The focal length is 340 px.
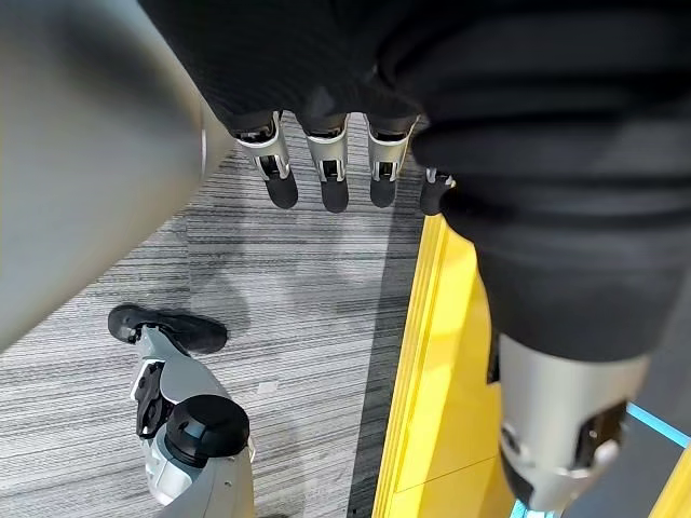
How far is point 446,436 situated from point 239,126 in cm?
70.8

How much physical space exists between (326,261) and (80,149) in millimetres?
548

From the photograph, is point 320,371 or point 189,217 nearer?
point 189,217

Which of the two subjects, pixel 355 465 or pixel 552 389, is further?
pixel 355 465

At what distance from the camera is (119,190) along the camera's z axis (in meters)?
0.145

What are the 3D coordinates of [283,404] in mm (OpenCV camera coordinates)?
(-147, 266, 715)

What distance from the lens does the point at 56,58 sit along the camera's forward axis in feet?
0.376

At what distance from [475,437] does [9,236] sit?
790mm

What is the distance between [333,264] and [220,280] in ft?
0.696

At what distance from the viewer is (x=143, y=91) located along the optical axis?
146 mm

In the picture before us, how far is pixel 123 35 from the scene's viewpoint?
0.140m

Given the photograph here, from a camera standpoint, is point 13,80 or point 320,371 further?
point 320,371

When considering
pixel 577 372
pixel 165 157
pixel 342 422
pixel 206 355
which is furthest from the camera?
pixel 342 422

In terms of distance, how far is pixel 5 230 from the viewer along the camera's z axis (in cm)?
11.0

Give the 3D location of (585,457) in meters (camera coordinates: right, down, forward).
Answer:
(0.046, 0.035, 0.066)

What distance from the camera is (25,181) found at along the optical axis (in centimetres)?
11.1

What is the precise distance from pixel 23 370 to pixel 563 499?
0.701 meters

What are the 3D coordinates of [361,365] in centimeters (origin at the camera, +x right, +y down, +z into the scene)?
(1.9, 20.0, 77.7)

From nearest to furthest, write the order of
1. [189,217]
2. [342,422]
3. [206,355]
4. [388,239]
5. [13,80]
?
[13,80] < [189,217] < [206,355] < [388,239] < [342,422]

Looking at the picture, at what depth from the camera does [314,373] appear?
0.728 m

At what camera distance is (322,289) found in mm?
683

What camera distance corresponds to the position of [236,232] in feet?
1.909

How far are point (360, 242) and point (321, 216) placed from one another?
10.1 centimetres
